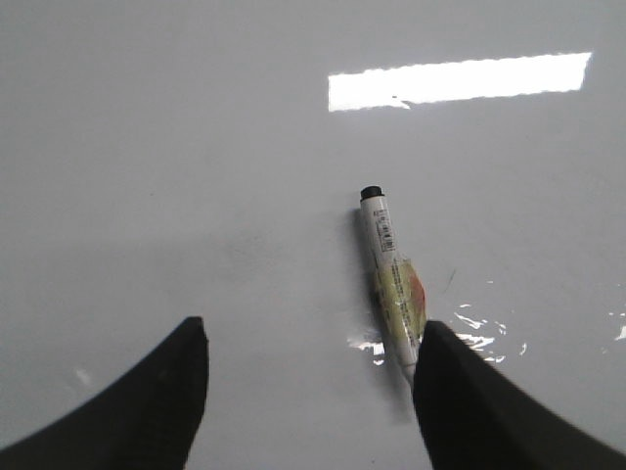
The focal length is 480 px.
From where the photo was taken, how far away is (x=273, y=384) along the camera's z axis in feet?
0.969

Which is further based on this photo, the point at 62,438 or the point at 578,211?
the point at 578,211

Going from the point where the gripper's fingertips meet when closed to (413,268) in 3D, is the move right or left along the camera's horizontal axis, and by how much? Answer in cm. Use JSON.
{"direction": "right", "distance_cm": 6.2}

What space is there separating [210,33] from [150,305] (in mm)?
184

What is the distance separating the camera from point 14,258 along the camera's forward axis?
0.994ft

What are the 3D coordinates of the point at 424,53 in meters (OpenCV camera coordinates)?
(0.076, -0.111, 0.333)

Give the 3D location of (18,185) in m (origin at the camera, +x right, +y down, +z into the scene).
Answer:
(-0.189, -0.019, 0.311)

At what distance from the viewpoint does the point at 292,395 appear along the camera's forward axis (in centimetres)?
29.5

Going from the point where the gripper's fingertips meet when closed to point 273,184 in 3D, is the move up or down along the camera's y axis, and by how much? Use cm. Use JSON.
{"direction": "up", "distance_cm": 5.3}

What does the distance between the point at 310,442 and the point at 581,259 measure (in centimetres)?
20.6

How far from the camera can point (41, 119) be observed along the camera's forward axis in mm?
318

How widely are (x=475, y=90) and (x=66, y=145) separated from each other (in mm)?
274

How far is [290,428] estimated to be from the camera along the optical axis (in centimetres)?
29.2

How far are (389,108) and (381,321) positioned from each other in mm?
141

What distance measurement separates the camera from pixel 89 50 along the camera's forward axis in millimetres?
327

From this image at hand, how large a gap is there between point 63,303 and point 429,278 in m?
0.229

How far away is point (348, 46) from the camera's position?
33.2 cm

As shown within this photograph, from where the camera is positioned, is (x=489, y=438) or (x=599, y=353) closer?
(x=489, y=438)

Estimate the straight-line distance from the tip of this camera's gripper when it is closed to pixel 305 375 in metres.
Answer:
0.192

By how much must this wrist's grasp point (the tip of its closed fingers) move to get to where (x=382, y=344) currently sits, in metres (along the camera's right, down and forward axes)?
(0.044, 0.047, 0.185)

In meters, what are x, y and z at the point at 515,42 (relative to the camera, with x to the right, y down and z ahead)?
(0.140, -0.119, 0.336)

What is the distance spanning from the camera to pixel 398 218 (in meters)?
0.314

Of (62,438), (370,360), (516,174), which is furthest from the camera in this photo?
(516,174)

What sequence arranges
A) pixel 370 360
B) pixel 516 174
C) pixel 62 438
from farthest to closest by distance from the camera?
pixel 516 174 > pixel 370 360 > pixel 62 438

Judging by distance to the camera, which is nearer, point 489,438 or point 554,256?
point 489,438

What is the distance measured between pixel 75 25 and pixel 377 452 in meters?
0.337

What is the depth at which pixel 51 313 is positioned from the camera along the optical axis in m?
0.298
